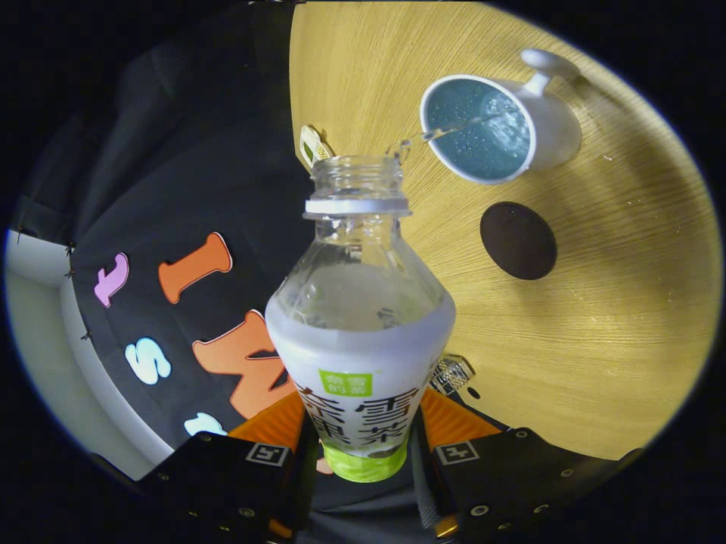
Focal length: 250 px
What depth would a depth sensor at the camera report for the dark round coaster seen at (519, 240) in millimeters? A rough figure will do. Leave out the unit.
224
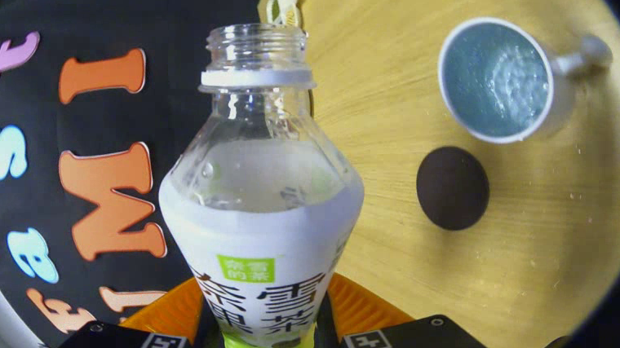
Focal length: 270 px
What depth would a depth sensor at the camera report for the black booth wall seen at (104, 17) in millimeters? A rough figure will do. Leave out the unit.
546
